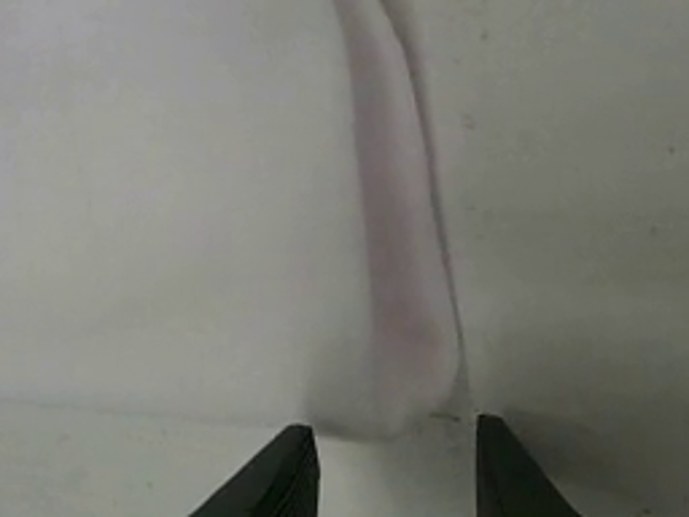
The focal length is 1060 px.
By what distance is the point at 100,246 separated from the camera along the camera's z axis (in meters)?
0.207

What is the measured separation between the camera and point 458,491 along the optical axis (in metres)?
0.156

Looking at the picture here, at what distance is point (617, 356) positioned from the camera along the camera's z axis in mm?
132

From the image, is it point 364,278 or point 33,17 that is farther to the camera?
point 33,17

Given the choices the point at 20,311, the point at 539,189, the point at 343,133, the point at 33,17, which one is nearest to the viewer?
the point at 539,189

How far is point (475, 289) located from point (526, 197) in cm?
1.6

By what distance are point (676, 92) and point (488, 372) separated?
0.048m

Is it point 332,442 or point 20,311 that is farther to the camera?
point 20,311

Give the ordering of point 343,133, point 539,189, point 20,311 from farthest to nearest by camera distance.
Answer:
point 20,311, point 343,133, point 539,189

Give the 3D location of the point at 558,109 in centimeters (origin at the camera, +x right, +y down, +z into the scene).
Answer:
(2.7, -1.9, 13.1)

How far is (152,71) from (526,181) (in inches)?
3.04

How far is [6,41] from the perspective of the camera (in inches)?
8.48

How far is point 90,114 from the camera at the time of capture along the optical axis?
0.200 metres

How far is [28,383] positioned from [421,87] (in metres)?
0.132

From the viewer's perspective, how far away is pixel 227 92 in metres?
0.173

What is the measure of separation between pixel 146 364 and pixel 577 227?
10.1cm

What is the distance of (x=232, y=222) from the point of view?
0.179 meters

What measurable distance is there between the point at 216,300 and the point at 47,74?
0.058m

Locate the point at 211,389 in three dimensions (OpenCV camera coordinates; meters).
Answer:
(-0.024, 0.024, 0.192)

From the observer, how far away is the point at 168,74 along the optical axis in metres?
0.182

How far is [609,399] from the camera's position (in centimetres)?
13.4

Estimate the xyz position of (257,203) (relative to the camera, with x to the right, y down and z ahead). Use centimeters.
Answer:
(-1.4, -0.9, 17.4)
